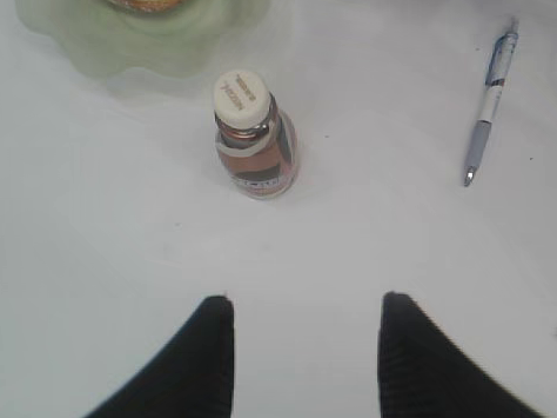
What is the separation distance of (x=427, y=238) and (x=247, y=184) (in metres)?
0.153

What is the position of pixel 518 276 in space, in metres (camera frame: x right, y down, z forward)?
(0.187, 0.052, 0.450)

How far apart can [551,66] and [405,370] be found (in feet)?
1.504

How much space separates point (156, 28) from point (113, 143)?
4.28 inches

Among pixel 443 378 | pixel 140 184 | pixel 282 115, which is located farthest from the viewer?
pixel 140 184

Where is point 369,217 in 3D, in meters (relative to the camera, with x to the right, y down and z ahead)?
(0.074, 0.007, 0.466)

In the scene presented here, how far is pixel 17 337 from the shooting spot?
1.535 feet

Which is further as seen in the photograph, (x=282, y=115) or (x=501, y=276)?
(x=501, y=276)

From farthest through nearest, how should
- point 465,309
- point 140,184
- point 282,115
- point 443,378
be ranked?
point 140,184 > point 465,309 > point 282,115 > point 443,378

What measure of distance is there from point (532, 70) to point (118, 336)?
1.319ft

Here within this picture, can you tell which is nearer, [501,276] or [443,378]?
[443,378]

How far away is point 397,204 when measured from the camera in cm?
46.6

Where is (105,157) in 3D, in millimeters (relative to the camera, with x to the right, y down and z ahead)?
(-145, -44, 490)

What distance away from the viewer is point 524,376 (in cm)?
43.8

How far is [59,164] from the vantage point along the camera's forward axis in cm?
49.1

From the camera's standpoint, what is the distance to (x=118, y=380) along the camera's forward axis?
18.00 inches

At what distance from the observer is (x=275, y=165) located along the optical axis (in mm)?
391

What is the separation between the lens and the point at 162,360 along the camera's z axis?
3.66 inches

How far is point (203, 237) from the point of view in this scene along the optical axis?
47.2cm

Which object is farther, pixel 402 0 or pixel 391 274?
pixel 402 0

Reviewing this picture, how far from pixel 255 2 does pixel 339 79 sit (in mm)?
101

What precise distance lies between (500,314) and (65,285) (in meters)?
0.342

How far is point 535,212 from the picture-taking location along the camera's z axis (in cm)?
45.8
